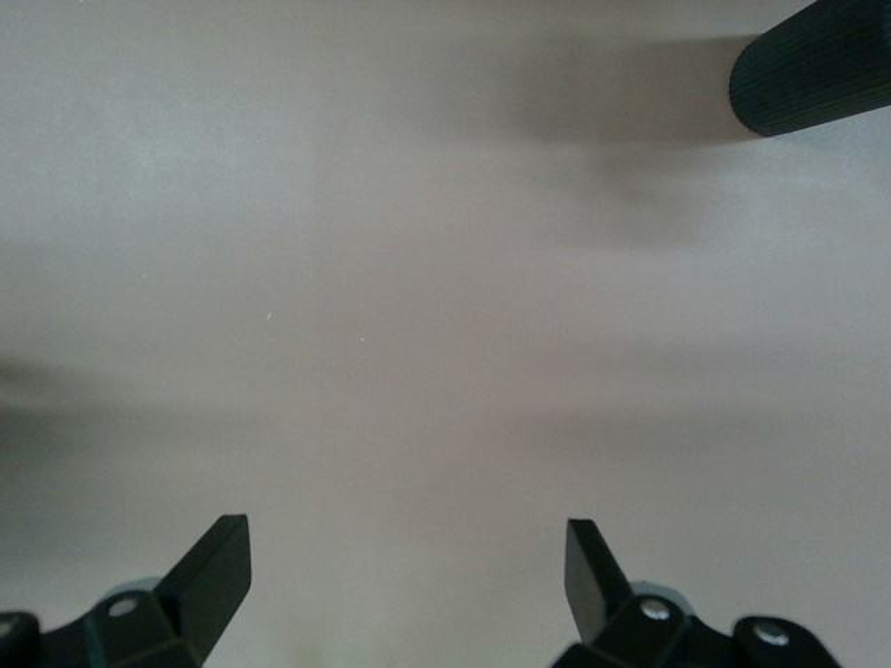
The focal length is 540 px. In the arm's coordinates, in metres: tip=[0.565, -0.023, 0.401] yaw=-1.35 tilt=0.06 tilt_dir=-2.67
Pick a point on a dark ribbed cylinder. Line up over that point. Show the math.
Dark ribbed cylinder: at (815, 70)
Going straight down, the gripper lands at: (429, 327)
Offset right in the picture ≈ 0.291 m
Offset up in the picture ≈ 0.210 m
Picture right, in the arm's axes = (cos(yaw), sin(yaw)) = (cos(-1.35), sin(-1.35)) = (0.219, -0.976)
Picture up, in the arm's axes = (-sin(yaw), cos(yaw)) = (0.976, 0.219)
Move = offset right × picture right + offset up × picture up = 0.291 × (0.219, -0.976) + 0.210 × (0.976, 0.219) = (0.269, -0.238) m
Target = tip + move = (0.565, -0.023) + (0.269, -0.238) = (0.834, -0.261) m
Distance to move = √(0.269² + (-0.238)²) = 0.359 m
Lined up already (within 0.02 m)? 0.359 ≥ 0.02, so no
